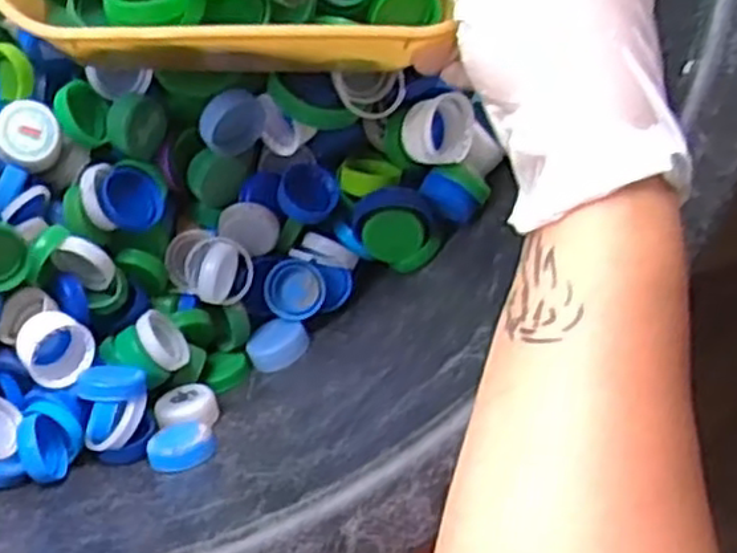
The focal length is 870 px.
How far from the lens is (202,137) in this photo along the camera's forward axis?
42.2cm

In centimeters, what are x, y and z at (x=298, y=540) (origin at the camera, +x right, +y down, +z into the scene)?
(-2.4, 9.1, 29.1)

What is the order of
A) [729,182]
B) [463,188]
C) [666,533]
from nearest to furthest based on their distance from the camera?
[666,533] → [729,182] → [463,188]

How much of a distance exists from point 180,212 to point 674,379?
271 millimetres

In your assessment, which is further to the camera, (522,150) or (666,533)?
(522,150)

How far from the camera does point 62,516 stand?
1.123 feet

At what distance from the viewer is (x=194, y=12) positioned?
1.145ft

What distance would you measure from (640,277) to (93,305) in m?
0.252

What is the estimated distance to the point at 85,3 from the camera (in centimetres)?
34.8

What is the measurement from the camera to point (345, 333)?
0.449 meters

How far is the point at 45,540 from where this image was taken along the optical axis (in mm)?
315

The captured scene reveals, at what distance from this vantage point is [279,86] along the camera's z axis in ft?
1.360

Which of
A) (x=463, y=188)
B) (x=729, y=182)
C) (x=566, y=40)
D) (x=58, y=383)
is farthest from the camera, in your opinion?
(x=463, y=188)

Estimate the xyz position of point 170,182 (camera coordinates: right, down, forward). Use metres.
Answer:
(-0.100, -0.047, 0.433)

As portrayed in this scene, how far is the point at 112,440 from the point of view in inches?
14.95

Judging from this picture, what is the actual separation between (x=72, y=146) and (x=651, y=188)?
268 mm

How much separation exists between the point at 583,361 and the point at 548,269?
32 millimetres

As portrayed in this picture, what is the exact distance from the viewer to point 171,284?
445mm

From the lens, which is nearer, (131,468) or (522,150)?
(522,150)

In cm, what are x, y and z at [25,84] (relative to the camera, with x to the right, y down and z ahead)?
(-16.3, -9.1, 40.5)

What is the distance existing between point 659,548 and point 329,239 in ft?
0.824

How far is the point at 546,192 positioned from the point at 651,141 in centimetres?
3.3
